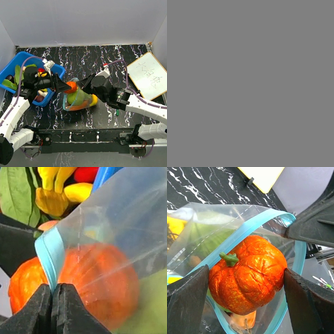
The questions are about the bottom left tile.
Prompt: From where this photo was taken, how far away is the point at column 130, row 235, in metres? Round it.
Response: 0.18 m

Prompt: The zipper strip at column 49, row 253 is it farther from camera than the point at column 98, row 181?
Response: no

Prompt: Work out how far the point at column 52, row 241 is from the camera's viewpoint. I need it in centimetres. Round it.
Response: 17 cm

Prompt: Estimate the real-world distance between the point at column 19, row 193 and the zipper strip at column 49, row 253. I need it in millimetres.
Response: 396 mm

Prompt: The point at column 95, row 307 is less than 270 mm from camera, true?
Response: yes

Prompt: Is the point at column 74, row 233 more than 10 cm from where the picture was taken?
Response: yes

